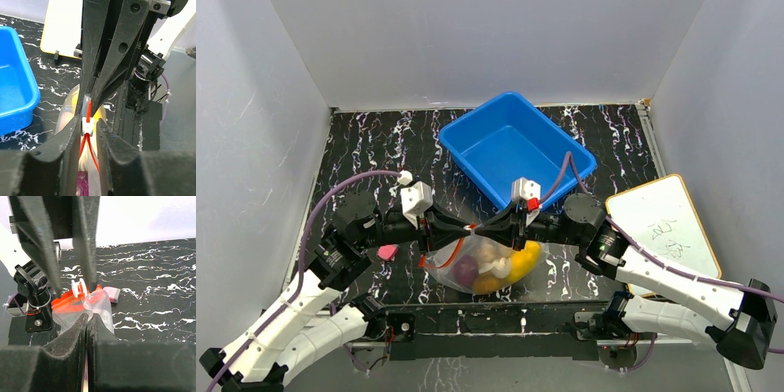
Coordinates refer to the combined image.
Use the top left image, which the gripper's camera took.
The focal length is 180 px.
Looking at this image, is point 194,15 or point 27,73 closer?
point 27,73

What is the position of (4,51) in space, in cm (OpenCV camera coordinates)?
(-28.9, -14.3, 53.0)

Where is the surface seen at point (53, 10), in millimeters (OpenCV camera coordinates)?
(-154, -303, 600)

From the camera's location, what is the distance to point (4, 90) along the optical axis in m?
0.509

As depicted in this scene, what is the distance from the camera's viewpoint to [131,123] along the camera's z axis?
51.0 cm

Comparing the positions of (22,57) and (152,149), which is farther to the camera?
(152,149)

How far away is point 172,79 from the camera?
646 mm

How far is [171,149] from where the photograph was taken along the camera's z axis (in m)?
0.482

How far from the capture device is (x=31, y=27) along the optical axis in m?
0.712

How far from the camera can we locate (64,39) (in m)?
0.601

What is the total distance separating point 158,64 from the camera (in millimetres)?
472

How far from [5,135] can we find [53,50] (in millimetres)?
316

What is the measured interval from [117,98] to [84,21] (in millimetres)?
413

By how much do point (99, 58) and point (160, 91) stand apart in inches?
18.63

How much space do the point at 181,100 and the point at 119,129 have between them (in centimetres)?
24.9

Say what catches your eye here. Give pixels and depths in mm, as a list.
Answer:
- red-orange zipper (88, 111): 160 mm

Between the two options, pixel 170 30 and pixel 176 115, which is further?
pixel 176 115

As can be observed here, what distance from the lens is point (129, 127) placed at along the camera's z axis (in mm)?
502
